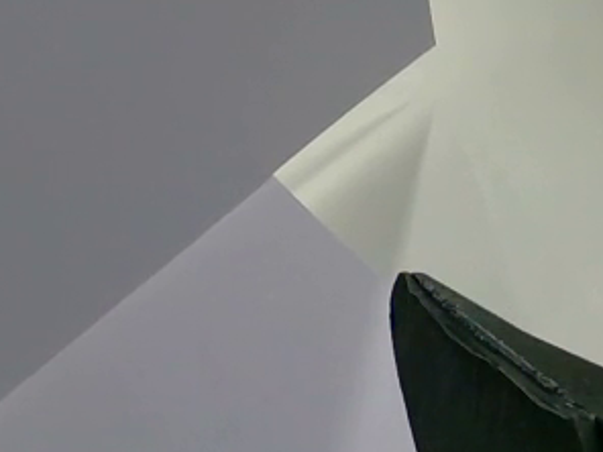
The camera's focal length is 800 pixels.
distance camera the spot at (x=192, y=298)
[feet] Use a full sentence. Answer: The camera's distance to the spot at (x=192, y=298) comes out to 3.7 ft.
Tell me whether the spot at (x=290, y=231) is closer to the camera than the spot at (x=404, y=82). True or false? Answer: True.
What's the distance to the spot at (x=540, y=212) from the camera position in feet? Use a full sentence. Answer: The estimated depth of the spot at (x=540, y=212) from the camera is 3.9 ft.
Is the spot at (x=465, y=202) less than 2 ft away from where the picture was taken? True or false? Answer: False.
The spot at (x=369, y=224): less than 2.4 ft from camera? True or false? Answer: False.
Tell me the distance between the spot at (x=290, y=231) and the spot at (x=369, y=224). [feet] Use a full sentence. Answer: The Euclidean distance from the spot at (x=290, y=231) to the spot at (x=369, y=224) measures 0.4 ft.
